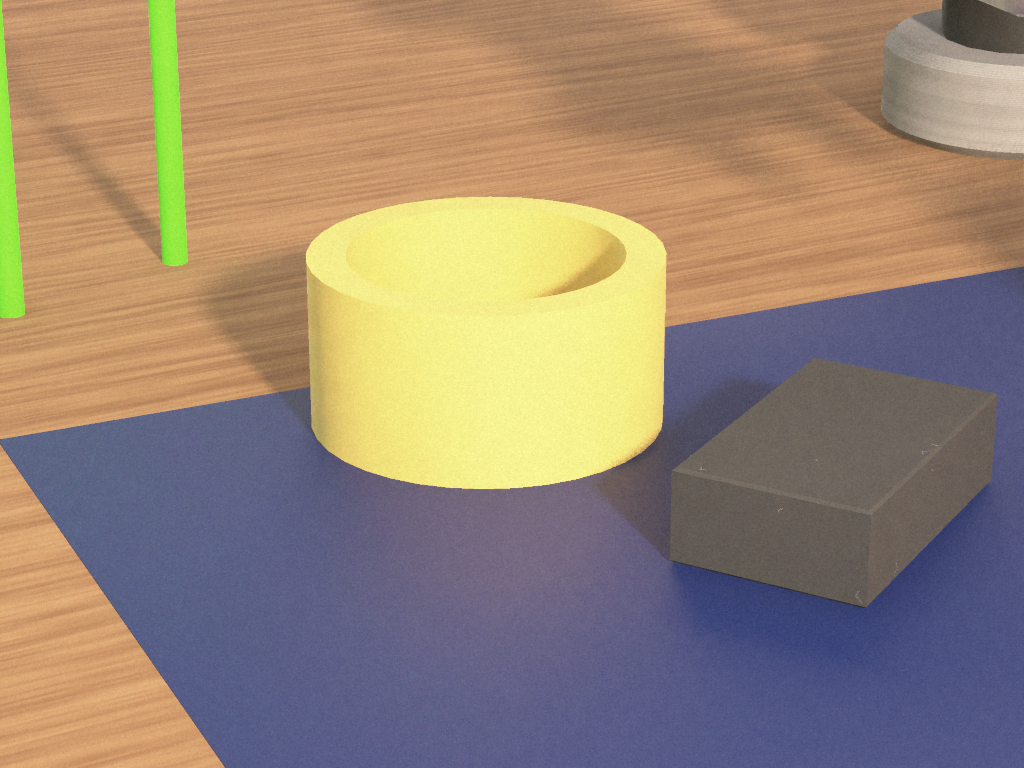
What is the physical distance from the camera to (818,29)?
1122mm

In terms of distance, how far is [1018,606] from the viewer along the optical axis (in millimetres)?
619

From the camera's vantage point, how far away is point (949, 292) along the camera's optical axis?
818mm

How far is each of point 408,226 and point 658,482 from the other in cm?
11.1

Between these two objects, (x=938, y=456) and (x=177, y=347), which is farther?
(x=177, y=347)

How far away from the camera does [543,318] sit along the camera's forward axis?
666mm

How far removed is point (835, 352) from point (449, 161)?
0.734ft

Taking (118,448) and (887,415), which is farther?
(118,448)

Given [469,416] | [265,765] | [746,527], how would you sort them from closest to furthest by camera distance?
[265,765] < [746,527] < [469,416]

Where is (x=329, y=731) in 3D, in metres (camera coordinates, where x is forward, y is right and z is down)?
(0.565, -0.039, 0.075)

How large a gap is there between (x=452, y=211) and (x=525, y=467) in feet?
0.32

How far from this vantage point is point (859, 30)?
1120mm

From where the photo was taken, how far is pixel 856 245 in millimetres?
861

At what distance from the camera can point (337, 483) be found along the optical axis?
68.5 cm

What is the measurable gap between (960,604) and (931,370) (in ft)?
0.49

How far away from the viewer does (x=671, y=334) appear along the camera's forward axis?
0.79m

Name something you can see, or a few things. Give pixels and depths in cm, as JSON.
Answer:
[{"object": "box", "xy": [833, 480], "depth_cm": 62.4}]

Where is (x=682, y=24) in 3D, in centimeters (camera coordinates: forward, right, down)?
(113.0, 7.4, -15.5)
